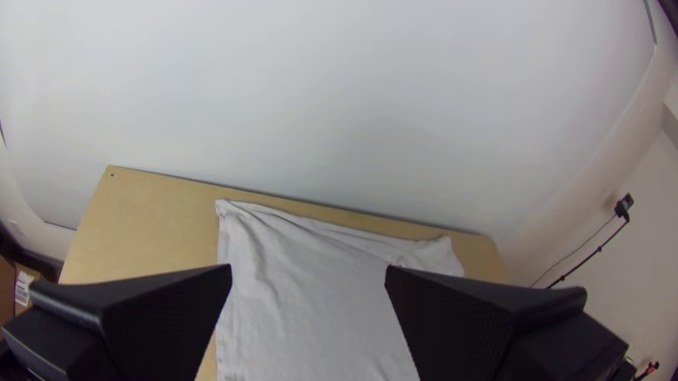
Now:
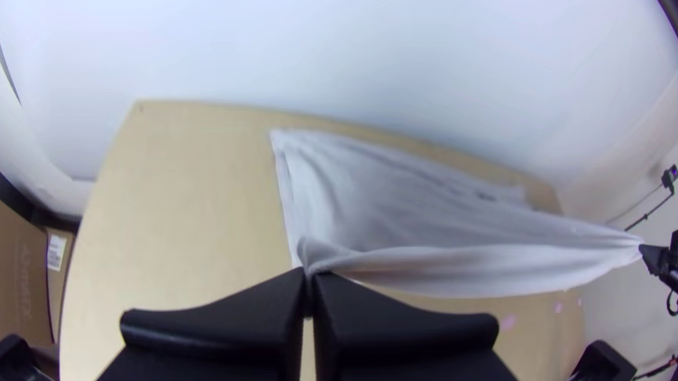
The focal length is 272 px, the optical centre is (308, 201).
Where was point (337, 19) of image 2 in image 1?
[273, 108]
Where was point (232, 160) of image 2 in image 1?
[185, 226]
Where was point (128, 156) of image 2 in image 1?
[101, 215]
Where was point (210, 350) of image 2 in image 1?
on the gripper
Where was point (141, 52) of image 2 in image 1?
[114, 123]
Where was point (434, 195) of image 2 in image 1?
[359, 255]
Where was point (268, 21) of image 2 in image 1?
[217, 109]
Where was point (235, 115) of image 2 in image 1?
[189, 186]
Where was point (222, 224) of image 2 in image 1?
hidden
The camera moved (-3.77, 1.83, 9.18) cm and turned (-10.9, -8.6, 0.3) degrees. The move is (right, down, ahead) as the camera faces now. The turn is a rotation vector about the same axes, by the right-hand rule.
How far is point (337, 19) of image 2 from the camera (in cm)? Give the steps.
Same point in image 1: (273, 108)
Lens distortion: too large to triangulate
Depth ≈ 32.7 cm
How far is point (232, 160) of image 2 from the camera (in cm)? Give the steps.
Same point in image 1: (185, 226)
Lens distortion: too large to triangulate
Depth ≈ 40.4 cm
